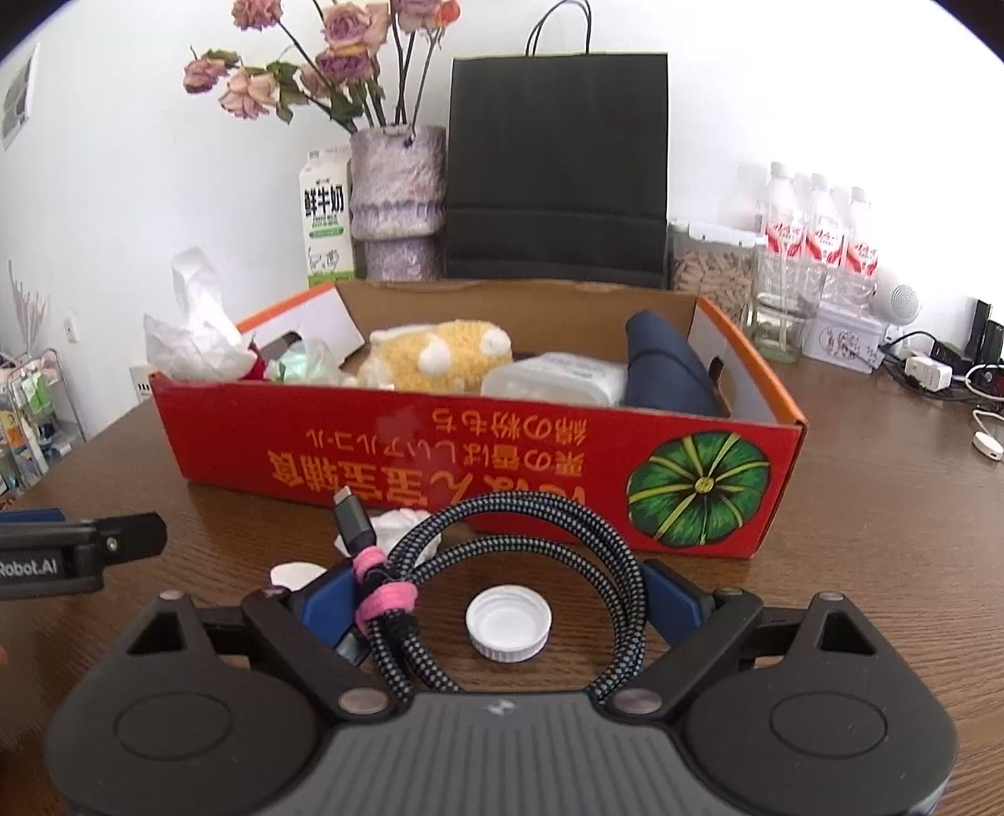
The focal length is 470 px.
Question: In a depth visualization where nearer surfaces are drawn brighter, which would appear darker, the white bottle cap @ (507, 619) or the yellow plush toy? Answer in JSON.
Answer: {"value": "the yellow plush toy"}

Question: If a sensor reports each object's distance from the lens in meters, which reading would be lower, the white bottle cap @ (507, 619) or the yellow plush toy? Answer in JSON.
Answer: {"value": "the white bottle cap"}

